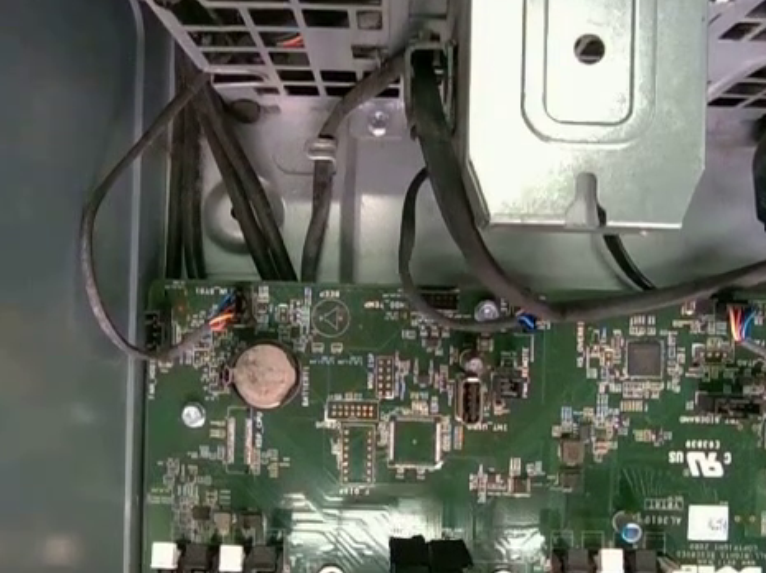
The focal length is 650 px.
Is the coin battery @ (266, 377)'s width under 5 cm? yes
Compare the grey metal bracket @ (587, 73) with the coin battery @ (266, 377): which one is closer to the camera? the grey metal bracket
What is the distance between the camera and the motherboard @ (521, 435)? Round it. ~21 cm
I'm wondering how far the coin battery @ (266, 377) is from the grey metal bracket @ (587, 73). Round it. ~13 cm
